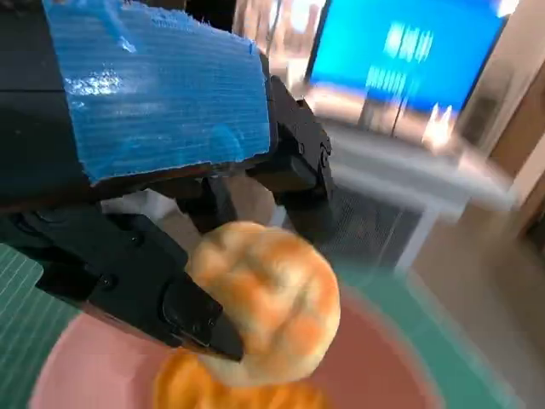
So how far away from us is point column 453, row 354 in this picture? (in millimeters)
358 millimeters.
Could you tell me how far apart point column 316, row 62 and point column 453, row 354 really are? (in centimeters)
84.7 centimeters.
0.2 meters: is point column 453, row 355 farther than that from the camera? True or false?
True.
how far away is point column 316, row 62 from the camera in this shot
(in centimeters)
97.1 centimeters.
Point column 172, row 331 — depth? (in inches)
3.5 inches.
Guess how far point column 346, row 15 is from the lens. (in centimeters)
92.5 centimeters.
